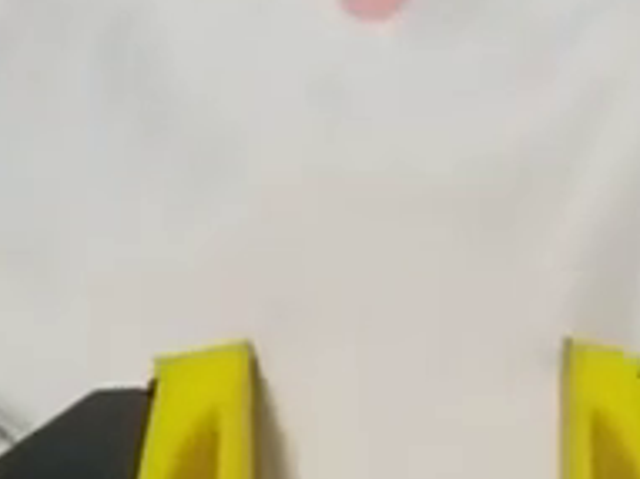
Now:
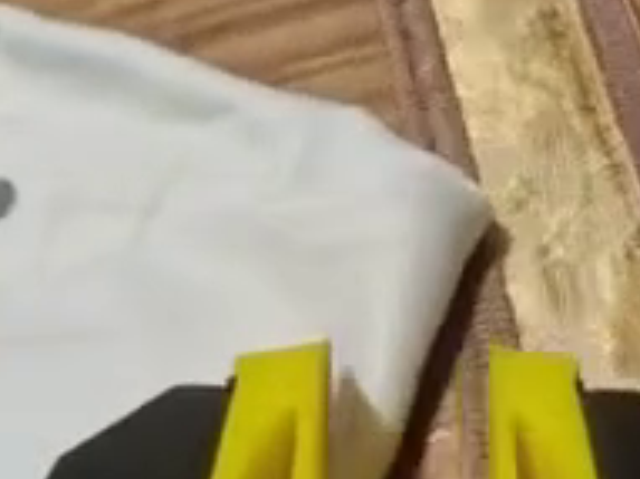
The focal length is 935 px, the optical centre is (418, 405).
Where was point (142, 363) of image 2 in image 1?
[598, 54]
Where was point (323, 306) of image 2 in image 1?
out of view
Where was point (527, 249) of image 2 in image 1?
out of view
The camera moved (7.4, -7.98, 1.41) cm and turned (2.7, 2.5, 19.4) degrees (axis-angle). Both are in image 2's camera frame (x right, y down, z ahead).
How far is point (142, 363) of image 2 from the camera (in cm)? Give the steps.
Match in image 1: (598, 54)
Lens distortion: too large to triangulate
Depth by eye ≈ 22.6 cm
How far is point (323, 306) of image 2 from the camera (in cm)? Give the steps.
Match in image 1: out of view, so can't triangulate
Depth by eye ≈ 21.4 cm
